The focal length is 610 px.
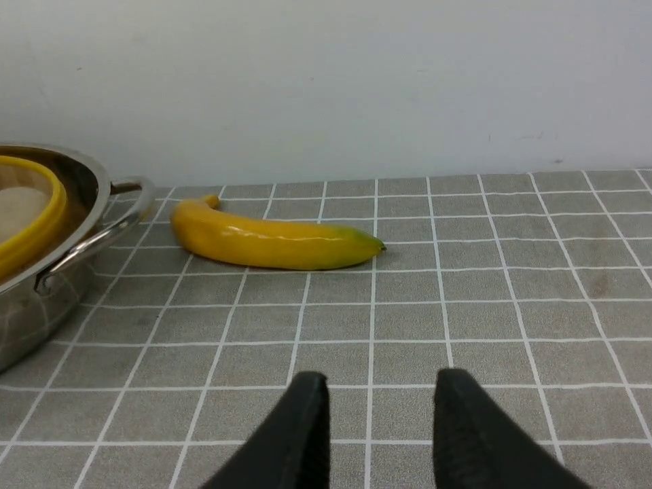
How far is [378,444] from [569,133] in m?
0.369

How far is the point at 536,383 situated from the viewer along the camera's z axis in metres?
0.338

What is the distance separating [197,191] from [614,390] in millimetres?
410

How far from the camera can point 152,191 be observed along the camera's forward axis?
418 millimetres

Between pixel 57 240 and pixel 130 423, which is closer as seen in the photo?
pixel 130 423

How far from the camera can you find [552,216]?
49.1 cm

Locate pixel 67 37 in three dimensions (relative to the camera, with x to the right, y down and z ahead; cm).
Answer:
(-21.9, -17.6, 54.2)

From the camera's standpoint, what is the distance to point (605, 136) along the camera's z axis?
0.552 meters

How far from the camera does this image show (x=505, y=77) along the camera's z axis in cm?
53.0

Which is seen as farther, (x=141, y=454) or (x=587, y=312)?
(x=587, y=312)

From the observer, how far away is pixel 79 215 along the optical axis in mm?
437

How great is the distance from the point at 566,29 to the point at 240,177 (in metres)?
0.319

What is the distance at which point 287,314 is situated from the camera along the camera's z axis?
0.417 m

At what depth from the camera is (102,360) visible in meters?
0.397

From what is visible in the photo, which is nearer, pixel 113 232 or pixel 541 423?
pixel 541 423

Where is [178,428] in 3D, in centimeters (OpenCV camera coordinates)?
(-8.0, 10.1, 34.1)

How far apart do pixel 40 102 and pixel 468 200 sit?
1.295 ft

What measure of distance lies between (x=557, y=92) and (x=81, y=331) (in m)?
0.428

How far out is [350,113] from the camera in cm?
55.9

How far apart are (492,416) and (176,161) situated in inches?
21.45

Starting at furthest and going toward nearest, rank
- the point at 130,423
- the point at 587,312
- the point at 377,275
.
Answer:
1. the point at 377,275
2. the point at 587,312
3. the point at 130,423

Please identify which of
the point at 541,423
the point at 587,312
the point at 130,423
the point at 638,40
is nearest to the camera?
the point at 541,423

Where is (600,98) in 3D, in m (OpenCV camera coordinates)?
(0.240, -0.128, 0.533)
